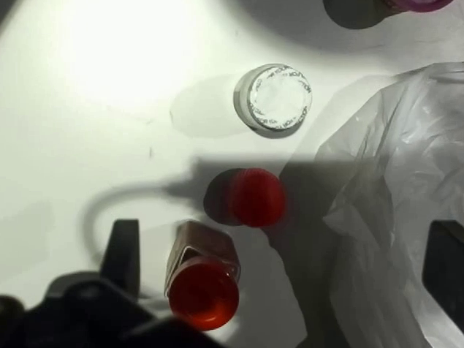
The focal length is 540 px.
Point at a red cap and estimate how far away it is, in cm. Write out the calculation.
Location: (257, 191)
Endpoints: (256, 168), (256, 227)
Apparent size = 227 - 168 = 59 px
Actual size ≈ 4.4 cm
Depth = focal length × actual size / apparent size = 540 × 4.4 / 59 = 40.3 cm
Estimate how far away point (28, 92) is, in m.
0.431
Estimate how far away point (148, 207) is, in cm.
44.1
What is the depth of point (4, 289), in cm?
45.5
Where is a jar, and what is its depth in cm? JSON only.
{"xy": [202, 275], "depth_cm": 33.3}
